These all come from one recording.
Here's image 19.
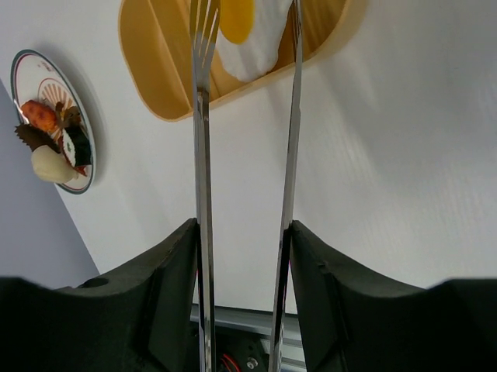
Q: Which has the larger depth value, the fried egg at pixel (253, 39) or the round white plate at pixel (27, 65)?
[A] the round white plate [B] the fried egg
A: [A]
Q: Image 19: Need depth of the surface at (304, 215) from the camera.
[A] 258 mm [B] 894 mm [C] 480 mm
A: [A]
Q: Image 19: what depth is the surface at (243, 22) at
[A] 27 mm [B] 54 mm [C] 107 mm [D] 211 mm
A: [D]
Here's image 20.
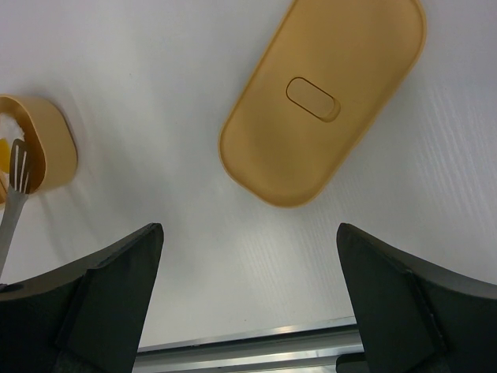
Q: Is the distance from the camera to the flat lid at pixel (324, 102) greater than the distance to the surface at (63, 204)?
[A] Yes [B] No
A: [B]
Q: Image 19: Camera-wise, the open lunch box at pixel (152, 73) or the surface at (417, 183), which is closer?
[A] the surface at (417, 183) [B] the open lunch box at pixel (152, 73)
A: [A]
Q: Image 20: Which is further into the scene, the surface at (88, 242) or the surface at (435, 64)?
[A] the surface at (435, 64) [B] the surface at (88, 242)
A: [B]
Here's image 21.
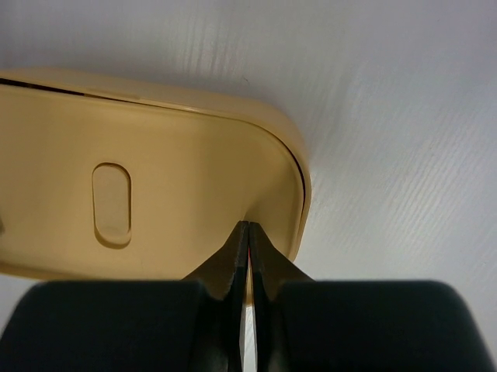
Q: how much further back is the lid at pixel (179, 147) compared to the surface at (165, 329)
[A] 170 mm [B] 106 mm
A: [B]
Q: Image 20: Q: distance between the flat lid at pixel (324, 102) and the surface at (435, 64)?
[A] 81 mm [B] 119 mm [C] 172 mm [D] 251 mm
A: [A]
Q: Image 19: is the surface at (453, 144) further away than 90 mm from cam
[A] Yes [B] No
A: [A]
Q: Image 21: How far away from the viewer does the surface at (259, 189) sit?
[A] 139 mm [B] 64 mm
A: [A]
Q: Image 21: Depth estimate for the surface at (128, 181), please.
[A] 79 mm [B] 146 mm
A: [B]
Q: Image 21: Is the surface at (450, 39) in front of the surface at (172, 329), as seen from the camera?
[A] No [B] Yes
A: [A]
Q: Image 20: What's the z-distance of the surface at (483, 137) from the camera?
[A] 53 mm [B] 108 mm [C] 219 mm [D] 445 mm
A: [C]
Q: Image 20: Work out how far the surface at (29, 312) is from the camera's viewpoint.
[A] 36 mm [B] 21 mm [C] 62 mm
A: [C]
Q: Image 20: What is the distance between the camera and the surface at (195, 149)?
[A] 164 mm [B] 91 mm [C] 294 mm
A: [C]
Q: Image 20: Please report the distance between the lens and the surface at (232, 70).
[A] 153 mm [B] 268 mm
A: [B]
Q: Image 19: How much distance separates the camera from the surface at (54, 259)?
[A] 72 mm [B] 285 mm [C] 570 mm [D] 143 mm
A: [C]
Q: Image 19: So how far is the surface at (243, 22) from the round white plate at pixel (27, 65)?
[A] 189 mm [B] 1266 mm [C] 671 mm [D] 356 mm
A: [D]
